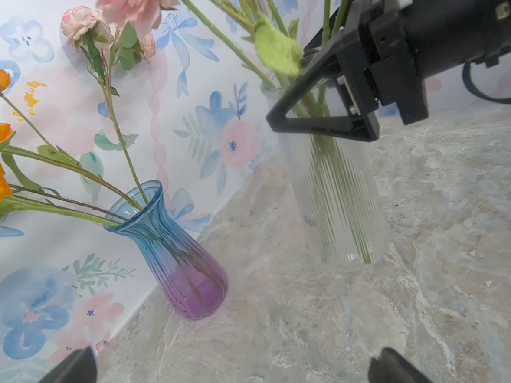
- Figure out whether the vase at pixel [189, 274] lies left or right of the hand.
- left
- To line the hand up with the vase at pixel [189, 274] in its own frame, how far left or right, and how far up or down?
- left: 6.6 centimetres, down: 22.9 centimetres
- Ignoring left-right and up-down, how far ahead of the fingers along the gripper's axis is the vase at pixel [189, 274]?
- approximately 31.0 centimetres
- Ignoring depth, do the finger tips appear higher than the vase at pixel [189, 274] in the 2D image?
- no
